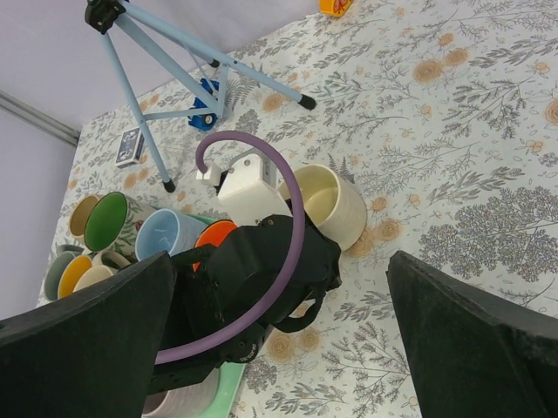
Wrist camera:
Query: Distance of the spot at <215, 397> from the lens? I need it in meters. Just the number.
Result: 0.509
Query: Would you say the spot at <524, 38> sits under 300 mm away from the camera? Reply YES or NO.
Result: NO
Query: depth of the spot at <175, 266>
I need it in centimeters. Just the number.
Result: 27.9
